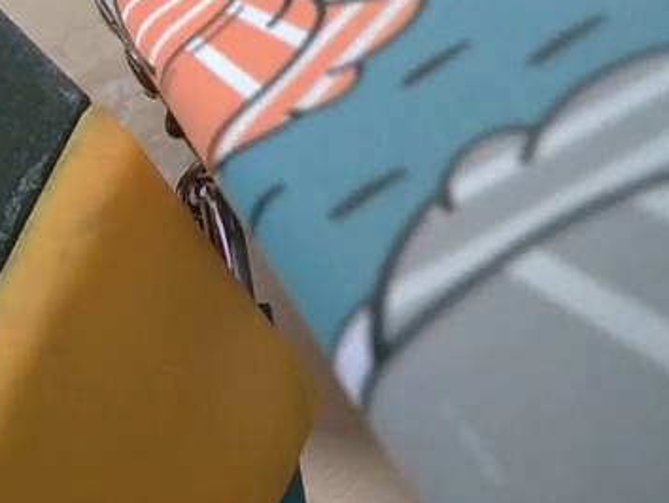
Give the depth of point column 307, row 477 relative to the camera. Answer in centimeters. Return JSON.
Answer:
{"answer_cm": 12.7}
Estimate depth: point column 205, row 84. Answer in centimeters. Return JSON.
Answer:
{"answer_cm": 7.3}
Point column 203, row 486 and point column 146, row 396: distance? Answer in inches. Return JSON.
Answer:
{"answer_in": 0.5}
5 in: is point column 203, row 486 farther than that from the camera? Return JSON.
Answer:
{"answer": false}
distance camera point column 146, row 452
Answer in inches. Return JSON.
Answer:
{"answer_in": 2.4}
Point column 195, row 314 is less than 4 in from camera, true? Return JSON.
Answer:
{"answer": true}
